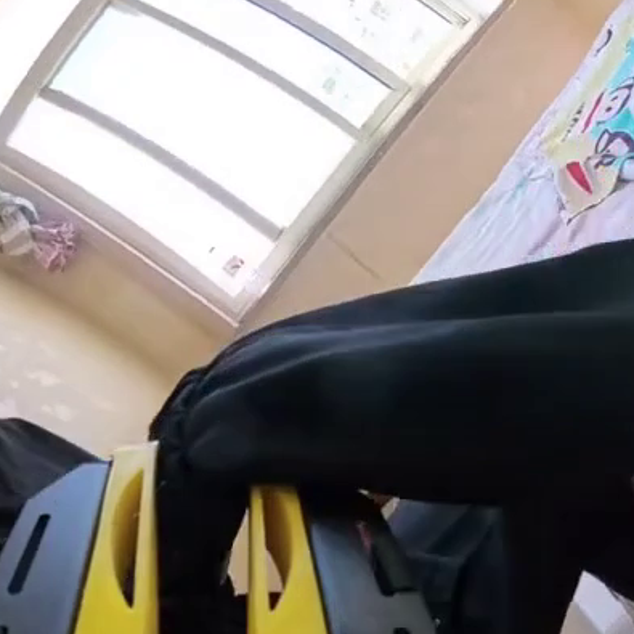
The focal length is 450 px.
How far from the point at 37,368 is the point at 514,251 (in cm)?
110.6

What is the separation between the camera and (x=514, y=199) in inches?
37.62

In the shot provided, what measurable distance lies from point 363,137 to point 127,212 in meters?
0.908

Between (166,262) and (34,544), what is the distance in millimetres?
1638

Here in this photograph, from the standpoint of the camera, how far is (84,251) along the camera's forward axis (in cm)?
148.1

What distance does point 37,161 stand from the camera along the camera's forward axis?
157.0cm

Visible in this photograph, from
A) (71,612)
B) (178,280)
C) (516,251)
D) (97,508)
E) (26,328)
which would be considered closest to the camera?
(71,612)

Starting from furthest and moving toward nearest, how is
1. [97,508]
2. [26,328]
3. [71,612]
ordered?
[26,328], [97,508], [71,612]

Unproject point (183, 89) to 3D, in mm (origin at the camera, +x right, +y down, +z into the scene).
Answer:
(-443, -898, 1628)

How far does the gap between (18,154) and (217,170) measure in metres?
0.819

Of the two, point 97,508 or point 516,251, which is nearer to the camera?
point 97,508

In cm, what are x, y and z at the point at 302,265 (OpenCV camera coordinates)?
(-4.5, -17.3, 155.1)

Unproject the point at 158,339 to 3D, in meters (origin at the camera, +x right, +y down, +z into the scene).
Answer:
(-0.554, 0.064, 1.526)

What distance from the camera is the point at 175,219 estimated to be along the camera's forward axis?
165.2cm

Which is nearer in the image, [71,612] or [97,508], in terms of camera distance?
[71,612]

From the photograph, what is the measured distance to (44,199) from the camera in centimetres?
146.9

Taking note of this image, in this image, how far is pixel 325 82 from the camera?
1.671 m

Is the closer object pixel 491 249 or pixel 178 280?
pixel 491 249

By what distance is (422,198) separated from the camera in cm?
151.2

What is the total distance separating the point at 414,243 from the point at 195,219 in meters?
0.779

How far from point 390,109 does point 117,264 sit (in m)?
1.133

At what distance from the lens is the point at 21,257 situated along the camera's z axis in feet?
4.588

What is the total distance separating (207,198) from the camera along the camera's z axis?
1.657m
